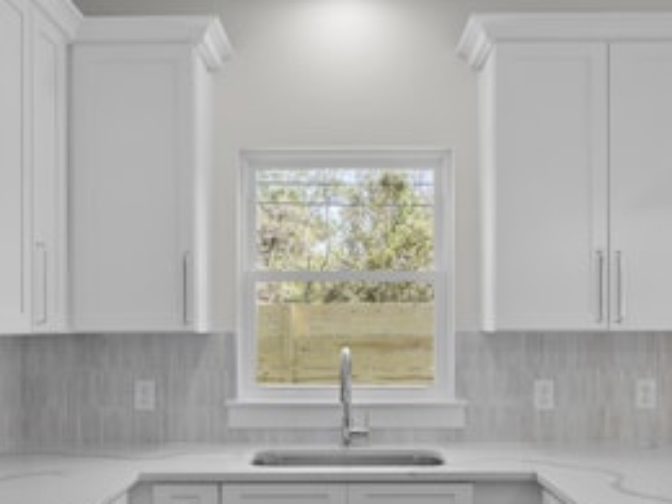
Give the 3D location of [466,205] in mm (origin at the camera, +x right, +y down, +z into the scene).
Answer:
(509, -172, 3671)

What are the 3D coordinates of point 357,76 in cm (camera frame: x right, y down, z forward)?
(9, -68, 373)

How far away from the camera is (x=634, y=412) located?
11.7 feet

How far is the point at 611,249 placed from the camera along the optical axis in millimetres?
3309

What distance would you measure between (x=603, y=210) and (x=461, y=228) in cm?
57

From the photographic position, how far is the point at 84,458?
10.5ft

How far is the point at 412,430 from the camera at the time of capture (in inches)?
140

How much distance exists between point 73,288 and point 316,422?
104cm

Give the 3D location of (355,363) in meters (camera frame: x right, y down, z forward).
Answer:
(0.08, 0.45, 3.69)

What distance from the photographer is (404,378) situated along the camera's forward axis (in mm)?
3672

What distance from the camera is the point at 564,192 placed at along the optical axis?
11.0 feet

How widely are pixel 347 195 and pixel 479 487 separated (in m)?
1.33

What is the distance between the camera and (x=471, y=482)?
2944 mm

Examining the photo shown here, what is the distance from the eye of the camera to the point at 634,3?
373cm

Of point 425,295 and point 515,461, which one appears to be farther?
point 425,295

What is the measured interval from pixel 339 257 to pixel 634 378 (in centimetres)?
124

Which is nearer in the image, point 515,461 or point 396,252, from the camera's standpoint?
point 515,461

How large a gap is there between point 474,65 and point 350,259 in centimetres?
89

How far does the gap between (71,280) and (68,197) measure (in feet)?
0.96

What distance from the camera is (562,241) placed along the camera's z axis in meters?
3.33
